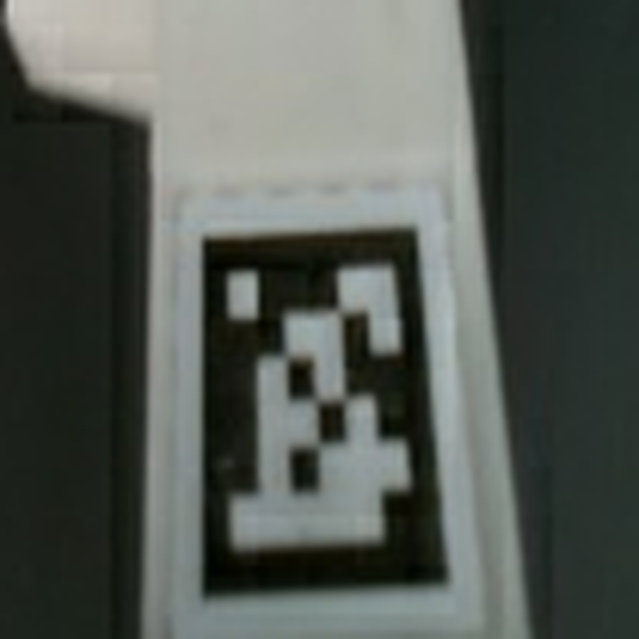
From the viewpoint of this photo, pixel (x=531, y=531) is 0.195 m away.
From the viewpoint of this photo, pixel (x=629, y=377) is 0.199 m away.
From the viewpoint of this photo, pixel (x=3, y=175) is 0.179 m away.
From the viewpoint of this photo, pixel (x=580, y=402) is 0.197 m away.
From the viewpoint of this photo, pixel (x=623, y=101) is 0.199 m away.
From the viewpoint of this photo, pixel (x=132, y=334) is 0.182 m away.
